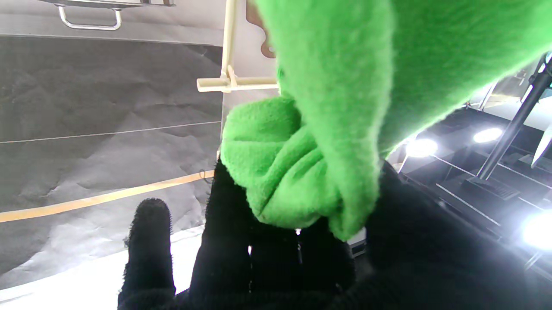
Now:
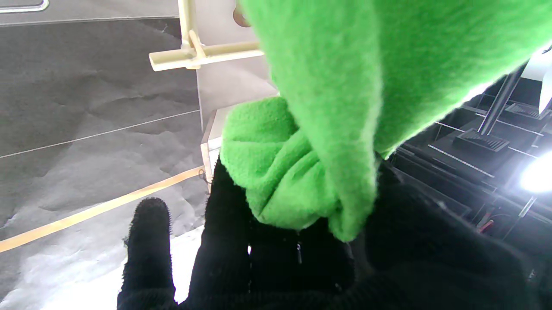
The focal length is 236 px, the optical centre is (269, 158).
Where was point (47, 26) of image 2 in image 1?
[115, 42]
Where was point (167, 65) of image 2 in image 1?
[208, 88]
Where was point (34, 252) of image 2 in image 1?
[64, 221]
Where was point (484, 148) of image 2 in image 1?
[493, 195]
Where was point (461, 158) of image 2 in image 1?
[468, 201]
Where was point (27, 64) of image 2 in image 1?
[94, 68]
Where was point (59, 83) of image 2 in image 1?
[115, 86]
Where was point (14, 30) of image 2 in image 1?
[91, 42]
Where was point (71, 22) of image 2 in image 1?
[134, 41]
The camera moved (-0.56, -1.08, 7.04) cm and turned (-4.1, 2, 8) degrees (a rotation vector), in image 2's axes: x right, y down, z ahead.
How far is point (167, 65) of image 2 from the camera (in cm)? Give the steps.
Same point in image 1: (208, 88)
Lens distortion: small
Without the rotation = (208, 88) rotated by (4.1, -2, -8) degrees = (187, 79)
Disparity in x = 187 - 167 = 20 px
Pixels from centre = 187 - 269 = -82 px
Depth = (focal length * move right - pixels from centre * move ahead) / disparity = (236 * (-0.56) - (-82) * 7.04) / 20 = (-132.16 - (-577.28)) / 20 = 445.12 / 20 = 22.3 cm
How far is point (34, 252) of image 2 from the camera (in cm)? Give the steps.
Same point in image 1: (64, 221)
Lens distortion: too large to triangulate
Estimated depth: about 41.5 cm
